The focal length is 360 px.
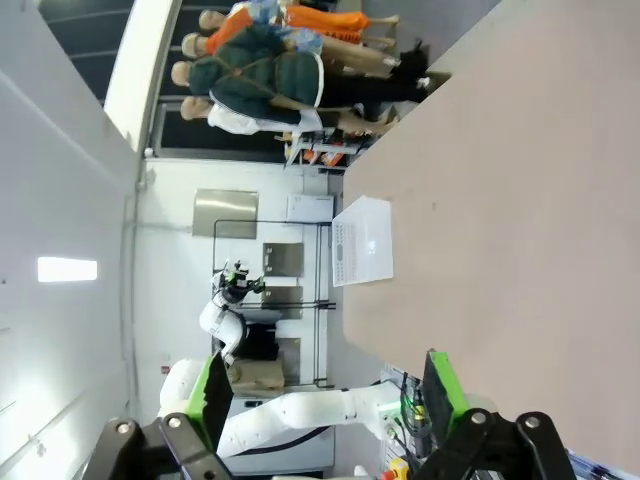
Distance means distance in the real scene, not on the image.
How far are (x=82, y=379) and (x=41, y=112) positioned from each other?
217.1cm

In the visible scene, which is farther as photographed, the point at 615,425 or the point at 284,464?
the point at 284,464

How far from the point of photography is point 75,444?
213.1cm

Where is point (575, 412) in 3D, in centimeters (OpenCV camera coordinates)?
(30.6, 19.8, 33.5)

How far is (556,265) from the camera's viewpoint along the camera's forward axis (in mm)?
393

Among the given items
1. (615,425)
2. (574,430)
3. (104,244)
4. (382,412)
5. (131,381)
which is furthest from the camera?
(131,381)

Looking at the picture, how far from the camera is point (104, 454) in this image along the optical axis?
7.6cm

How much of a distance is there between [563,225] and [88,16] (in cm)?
524.2

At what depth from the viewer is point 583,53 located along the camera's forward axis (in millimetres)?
317

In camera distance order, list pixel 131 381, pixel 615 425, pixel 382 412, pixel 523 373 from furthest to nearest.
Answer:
pixel 131 381, pixel 382 412, pixel 523 373, pixel 615 425

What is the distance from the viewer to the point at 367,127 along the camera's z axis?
2599 mm

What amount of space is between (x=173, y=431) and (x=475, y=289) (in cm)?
55.3

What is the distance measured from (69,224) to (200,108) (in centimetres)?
134.4

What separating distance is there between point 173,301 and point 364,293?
3.44 metres

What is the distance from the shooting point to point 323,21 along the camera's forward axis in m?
2.41

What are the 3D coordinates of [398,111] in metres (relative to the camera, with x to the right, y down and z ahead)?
(0.583, -1.088, 2.671)

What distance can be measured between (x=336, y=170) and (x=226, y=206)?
1378mm

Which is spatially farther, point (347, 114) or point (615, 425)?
point (347, 114)

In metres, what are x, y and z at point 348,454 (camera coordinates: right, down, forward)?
(0.258, 2.166, 3.430)

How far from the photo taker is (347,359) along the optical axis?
3.57 m

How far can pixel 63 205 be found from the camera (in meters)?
2.18

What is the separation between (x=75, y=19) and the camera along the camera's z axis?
10.377 feet

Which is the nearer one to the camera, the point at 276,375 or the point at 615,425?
the point at 615,425
